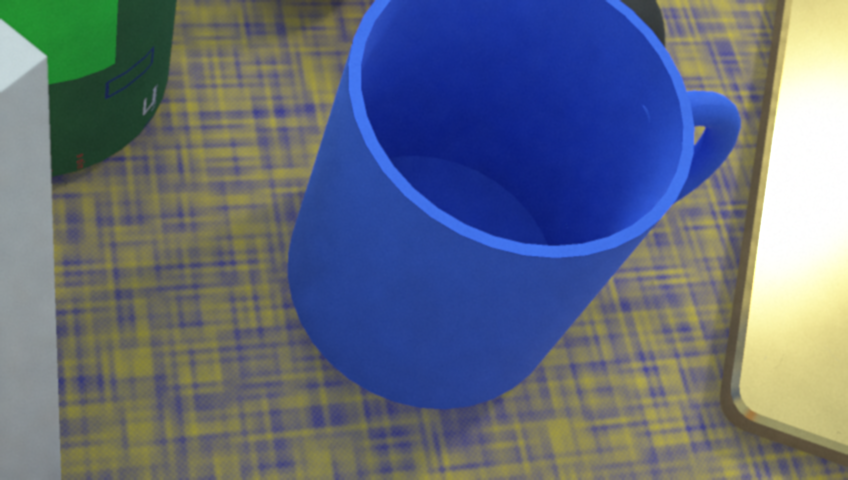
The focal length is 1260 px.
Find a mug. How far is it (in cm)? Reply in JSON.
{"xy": [501, 162], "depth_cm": 40.8}
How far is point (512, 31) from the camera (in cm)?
35.6
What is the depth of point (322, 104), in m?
0.420
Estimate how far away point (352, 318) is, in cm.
34.9
